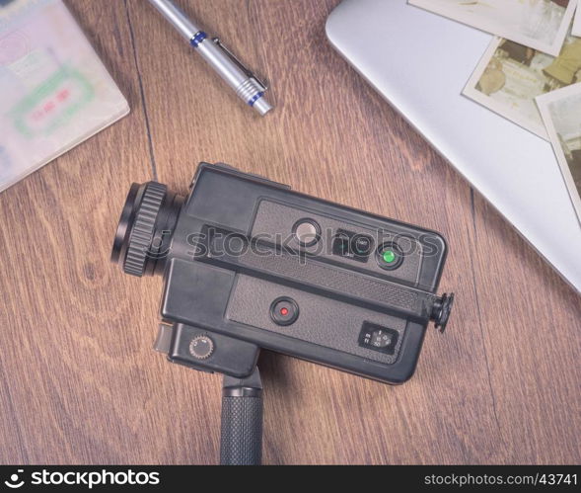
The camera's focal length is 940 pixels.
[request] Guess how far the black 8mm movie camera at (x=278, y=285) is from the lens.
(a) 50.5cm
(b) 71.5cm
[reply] a
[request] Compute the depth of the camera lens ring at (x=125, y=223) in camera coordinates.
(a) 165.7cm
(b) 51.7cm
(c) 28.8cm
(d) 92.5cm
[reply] b
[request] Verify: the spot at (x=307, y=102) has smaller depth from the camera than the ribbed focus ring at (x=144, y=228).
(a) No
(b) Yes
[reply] a
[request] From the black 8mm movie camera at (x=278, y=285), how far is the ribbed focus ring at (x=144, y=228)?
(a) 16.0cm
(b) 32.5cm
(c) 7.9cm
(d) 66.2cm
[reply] c
